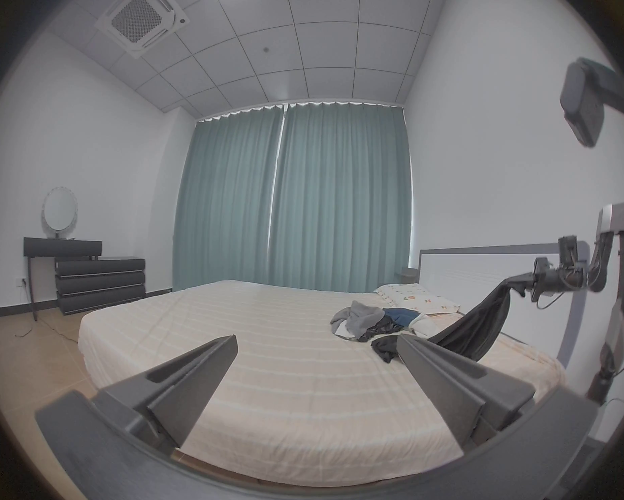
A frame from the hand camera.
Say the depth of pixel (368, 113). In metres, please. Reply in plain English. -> I'd say 1.96 m.
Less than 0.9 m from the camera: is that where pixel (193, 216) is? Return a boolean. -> False
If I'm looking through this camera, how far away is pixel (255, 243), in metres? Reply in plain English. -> The depth is 2.11 m.
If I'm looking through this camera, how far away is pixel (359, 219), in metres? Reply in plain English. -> The camera is 1.97 m from pixel (359, 219).
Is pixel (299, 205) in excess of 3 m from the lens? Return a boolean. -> False
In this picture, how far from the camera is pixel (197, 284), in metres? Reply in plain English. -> Around 2.21 m.
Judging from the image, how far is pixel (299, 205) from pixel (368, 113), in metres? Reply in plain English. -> Estimated: 1.63 m.
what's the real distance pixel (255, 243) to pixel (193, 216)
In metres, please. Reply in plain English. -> About 1.10 m.
